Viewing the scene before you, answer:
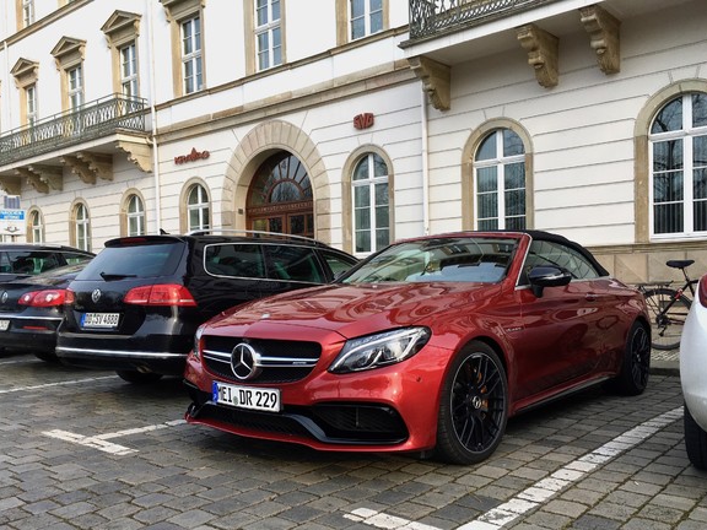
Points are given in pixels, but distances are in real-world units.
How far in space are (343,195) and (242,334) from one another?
11.5 m

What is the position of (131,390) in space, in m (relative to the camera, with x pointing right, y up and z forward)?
(-2.24, -1.27, 6.78)

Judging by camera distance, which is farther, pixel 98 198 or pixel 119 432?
pixel 98 198

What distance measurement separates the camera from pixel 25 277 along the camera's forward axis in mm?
9163

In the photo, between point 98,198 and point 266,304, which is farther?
point 98,198

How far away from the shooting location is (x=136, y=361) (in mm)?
5565

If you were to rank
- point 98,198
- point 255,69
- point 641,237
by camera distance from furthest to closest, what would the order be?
point 98,198, point 255,69, point 641,237

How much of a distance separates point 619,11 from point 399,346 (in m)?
9.34

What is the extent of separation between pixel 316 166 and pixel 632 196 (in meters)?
7.42

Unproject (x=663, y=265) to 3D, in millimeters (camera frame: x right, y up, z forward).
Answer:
(4896, -9, 10677)

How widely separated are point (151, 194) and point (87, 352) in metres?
15.3

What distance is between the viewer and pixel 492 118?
41.8ft

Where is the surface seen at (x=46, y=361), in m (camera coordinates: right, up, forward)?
(-4.22, -1.32, 9.21)

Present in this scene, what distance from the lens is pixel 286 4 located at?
16.2 meters

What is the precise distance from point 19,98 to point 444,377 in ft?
89.0

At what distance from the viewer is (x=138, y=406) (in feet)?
19.5

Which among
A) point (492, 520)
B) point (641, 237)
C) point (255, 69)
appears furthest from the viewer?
point (255, 69)

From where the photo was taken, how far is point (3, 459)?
429cm

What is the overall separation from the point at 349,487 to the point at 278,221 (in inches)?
572

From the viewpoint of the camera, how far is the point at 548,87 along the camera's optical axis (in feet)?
39.3

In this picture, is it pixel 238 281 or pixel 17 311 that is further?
pixel 17 311

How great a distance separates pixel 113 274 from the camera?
6047 mm

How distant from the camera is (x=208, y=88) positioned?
1824 centimetres
